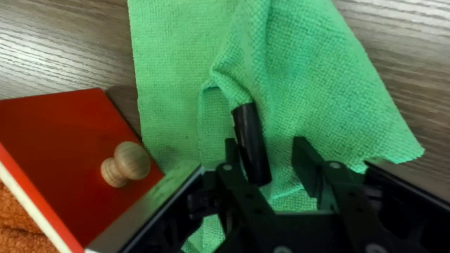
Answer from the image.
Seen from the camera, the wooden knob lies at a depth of 14.1cm.
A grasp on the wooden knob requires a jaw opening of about 2.7cm.
